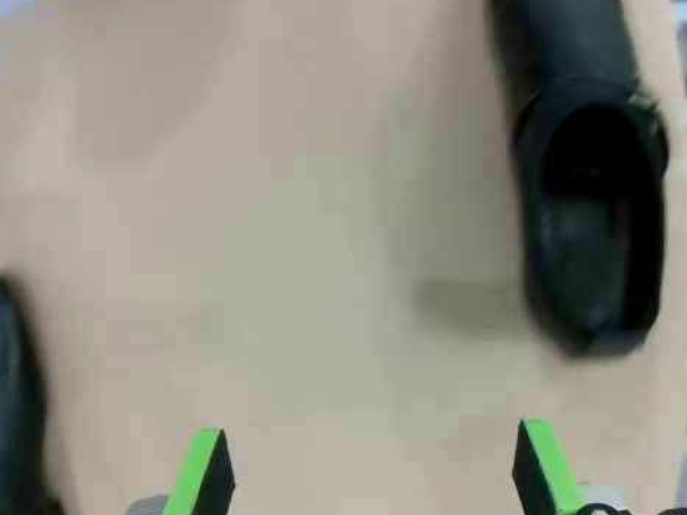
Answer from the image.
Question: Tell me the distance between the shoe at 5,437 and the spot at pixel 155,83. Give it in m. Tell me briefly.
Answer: The shoe at 5,437 and the spot at pixel 155,83 are 0.293 m apart.

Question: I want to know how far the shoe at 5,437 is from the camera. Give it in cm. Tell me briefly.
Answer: The shoe at 5,437 sits 34.5 cm from the camera.

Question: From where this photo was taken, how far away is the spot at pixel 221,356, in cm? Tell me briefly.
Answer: From where the picture was taken, the spot at pixel 221,356 is about 35.3 cm away.

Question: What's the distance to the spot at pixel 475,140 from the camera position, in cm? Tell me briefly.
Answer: Looking through the camera, the spot at pixel 475,140 is about 30.8 cm away.

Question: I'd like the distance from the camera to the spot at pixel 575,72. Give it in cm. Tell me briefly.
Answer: From the viewpoint of this photo, the spot at pixel 575,72 is 21.7 cm away.

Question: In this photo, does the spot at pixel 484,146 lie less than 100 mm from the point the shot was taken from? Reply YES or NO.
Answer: NO

